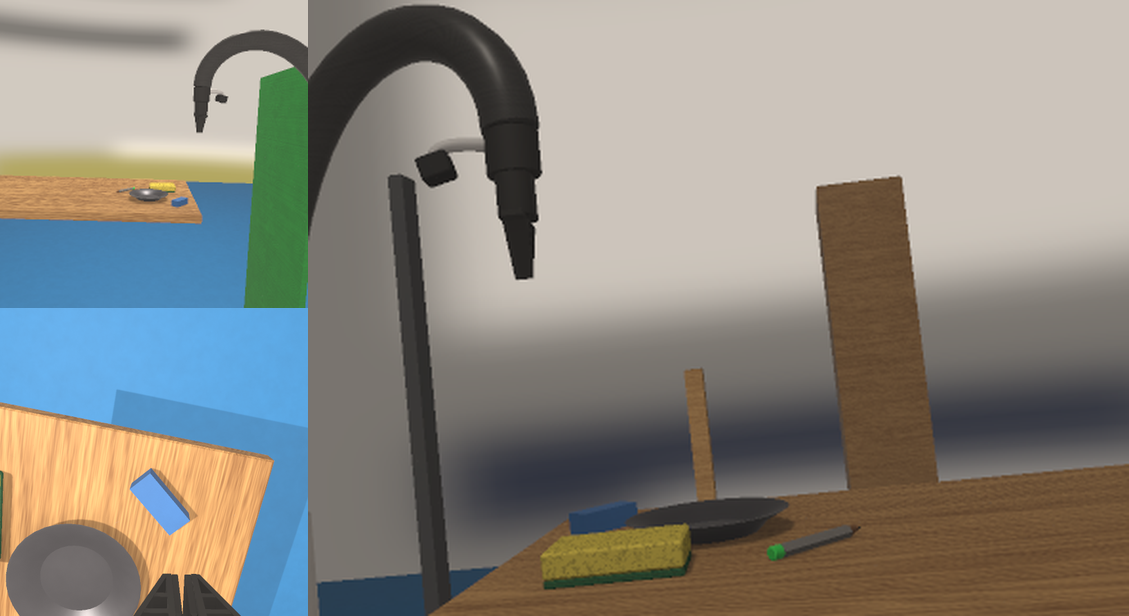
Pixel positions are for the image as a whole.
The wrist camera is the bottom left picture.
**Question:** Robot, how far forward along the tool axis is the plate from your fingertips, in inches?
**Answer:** 10.1 in

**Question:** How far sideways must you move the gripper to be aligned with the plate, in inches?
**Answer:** 3.9 in left

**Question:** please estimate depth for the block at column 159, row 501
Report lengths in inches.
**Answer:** 14.2 in

